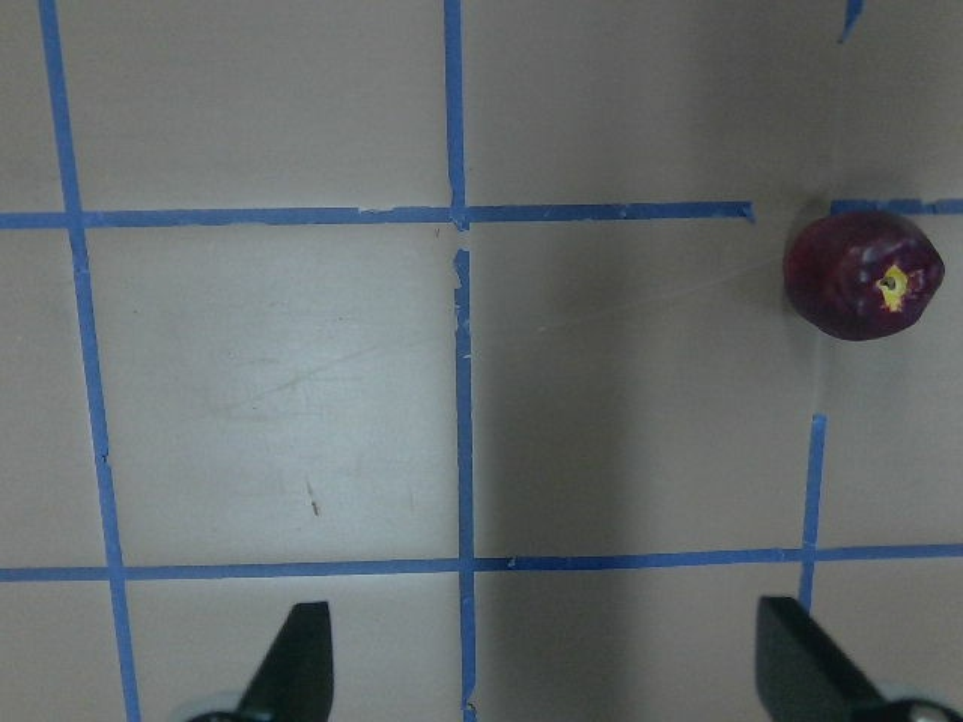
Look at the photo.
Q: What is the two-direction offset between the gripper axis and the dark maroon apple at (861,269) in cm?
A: Adjust 19.5 cm to the right and 8.5 cm up.
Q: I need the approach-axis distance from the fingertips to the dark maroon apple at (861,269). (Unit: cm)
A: The dark maroon apple at (861,269) is 23.3 cm ahead.
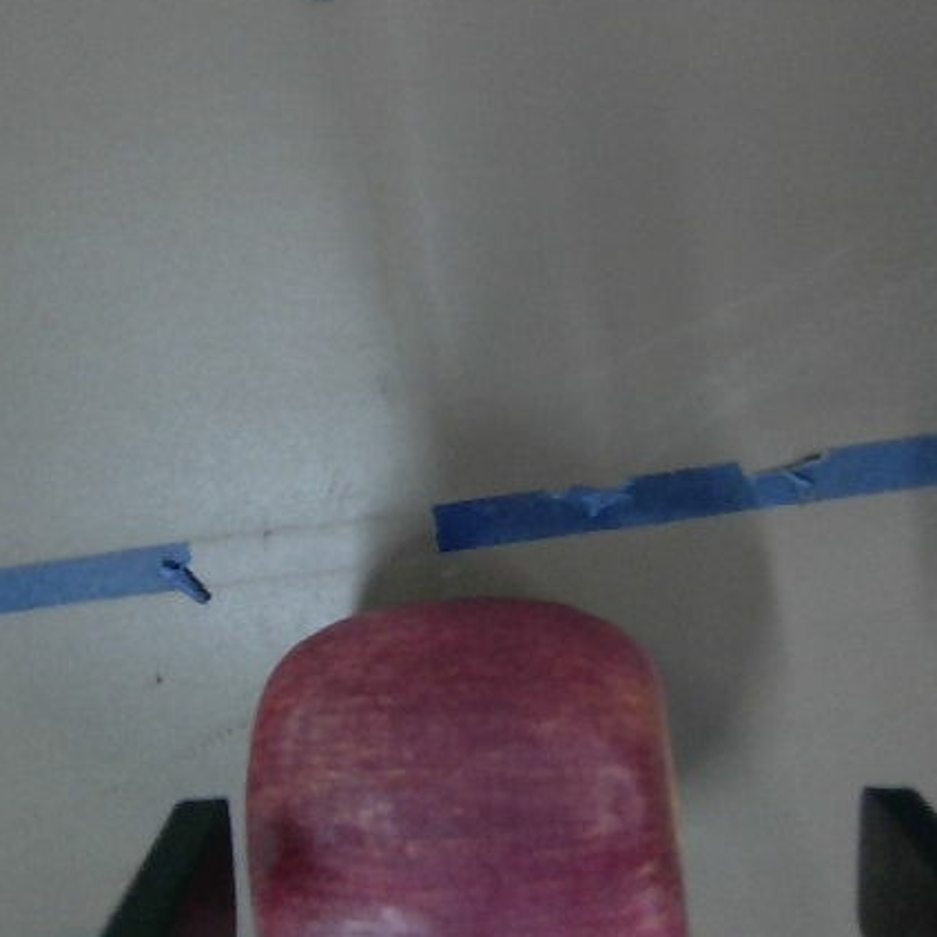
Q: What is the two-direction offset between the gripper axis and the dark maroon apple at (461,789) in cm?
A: Adjust 1.2 cm to the left and 1.3 cm up.
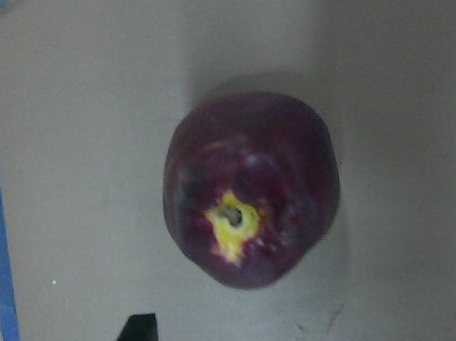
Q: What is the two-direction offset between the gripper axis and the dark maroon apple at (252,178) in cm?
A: Adjust 2.1 cm to the left and 3.6 cm up.
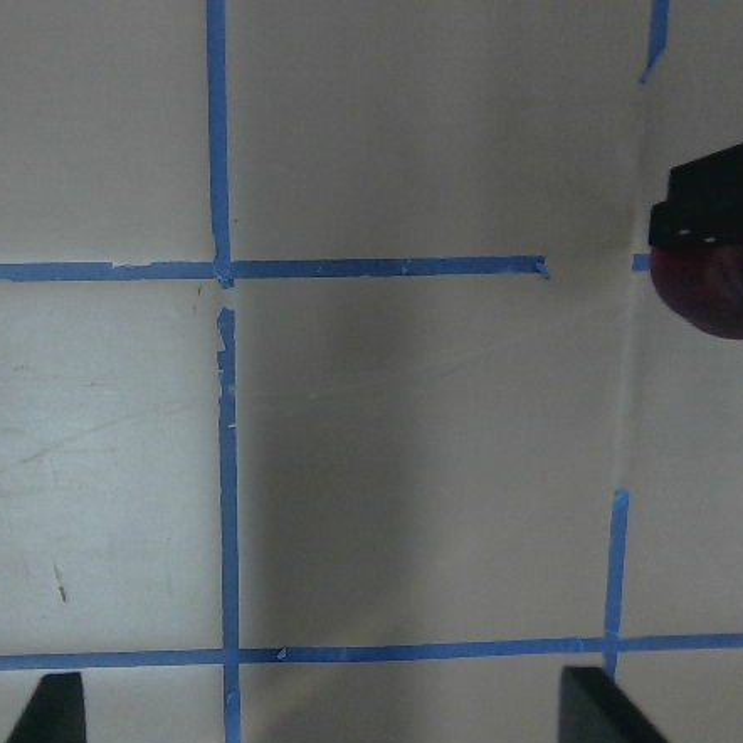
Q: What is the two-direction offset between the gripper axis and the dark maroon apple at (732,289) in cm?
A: Adjust 20.0 cm to the right and 8.9 cm up.
